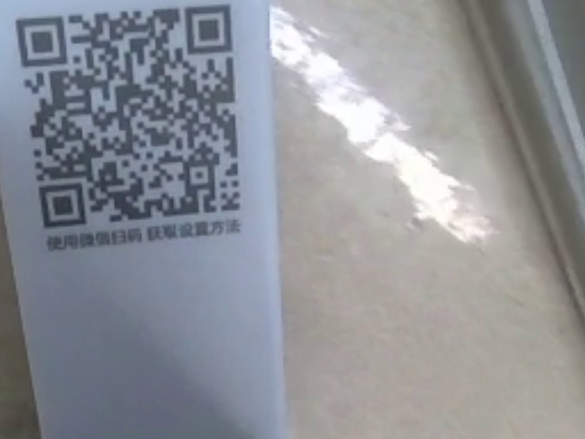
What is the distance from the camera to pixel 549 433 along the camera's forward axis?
0.616 feet

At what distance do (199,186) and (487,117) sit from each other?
0.07 metres

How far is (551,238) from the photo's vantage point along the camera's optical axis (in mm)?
173

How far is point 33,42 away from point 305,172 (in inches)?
2.35

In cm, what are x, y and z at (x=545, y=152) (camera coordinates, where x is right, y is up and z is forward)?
(4.2, 1.1, 15.5)

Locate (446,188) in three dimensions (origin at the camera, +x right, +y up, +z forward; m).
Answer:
(0.027, 0.005, 0.164)

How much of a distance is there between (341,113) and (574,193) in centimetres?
4.1

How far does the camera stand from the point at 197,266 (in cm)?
11.8

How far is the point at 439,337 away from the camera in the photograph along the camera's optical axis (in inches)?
6.81

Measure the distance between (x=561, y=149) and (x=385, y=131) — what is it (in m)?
0.03

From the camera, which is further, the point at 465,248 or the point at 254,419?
the point at 465,248

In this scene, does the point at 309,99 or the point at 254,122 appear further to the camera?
the point at 309,99

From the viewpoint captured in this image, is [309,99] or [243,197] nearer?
[243,197]

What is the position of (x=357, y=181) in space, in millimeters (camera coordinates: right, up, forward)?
(11, 6, 159)

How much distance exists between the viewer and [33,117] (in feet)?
0.36

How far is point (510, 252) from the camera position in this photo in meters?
0.17

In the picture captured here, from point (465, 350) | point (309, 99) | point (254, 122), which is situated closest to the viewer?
point (254, 122)

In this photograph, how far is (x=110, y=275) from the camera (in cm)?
11.6

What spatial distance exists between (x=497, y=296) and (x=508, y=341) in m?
0.01

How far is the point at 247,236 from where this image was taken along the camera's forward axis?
0.12 meters

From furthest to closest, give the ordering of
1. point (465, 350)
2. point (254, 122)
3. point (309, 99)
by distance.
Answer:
1. point (465, 350)
2. point (309, 99)
3. point (254, 122)

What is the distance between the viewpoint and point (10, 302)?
0.15 m

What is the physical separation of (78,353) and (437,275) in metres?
0.08
